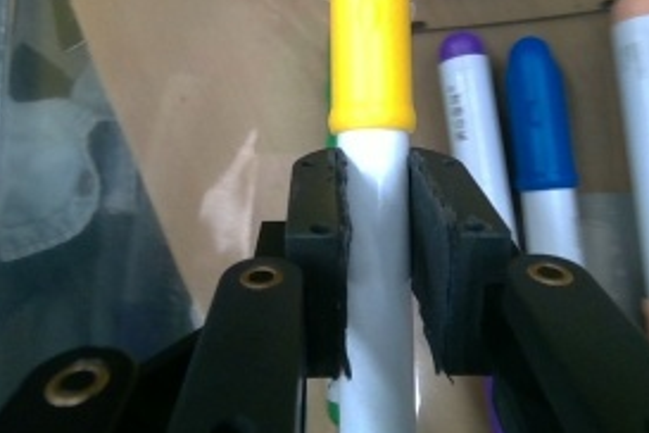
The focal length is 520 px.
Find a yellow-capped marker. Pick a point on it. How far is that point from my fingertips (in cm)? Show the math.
Where the fingertips would meet: at (370, 184), depth ≈ 11.2 cm
Yellow-capped marker: at (372, 22), depth ≈ 10.5 cm
Forward = object depth - fingertip depth = 10.5 - 11.2 = -0.7 cm
Right of the fingertips ≈ 0.0 cm
Down from the fingertips ≈ -3.3 cm
Total distance = √(forward² + right² + down²) = √((-0.7)² + 0.0² + (-3.3)²) = 3.4 cm
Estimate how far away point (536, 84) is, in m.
0.153
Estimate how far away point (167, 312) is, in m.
0.206
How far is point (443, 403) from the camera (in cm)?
17.0
